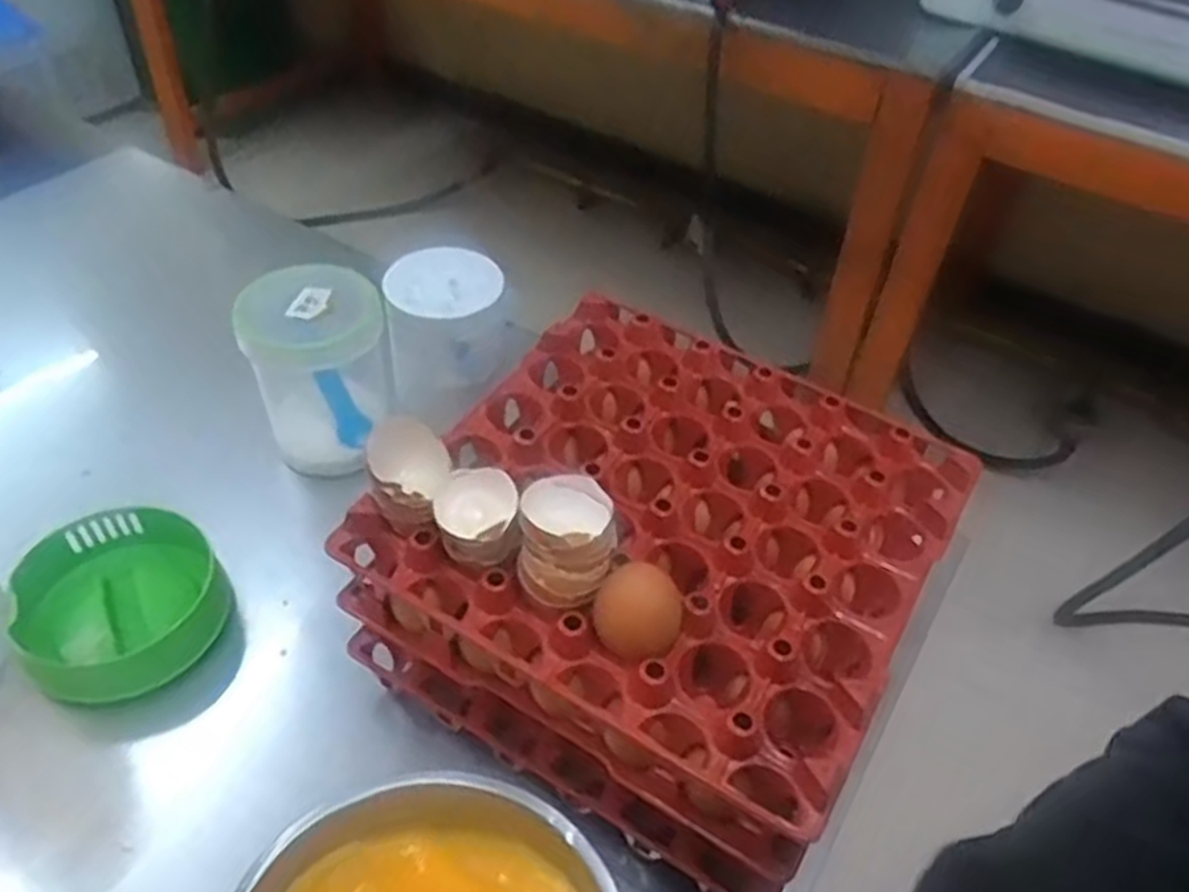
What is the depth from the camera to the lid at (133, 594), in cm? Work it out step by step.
Opposite edges: (9, 605), (234, 605)
Physical span across the view: about 14.8 cm
Span in pixels = 234 - 9 = 225 px
Focal length: about 900 px
Distance = focal length * physical span / span in pixels = 900 * 14.8 / 225 = 59.2 cm
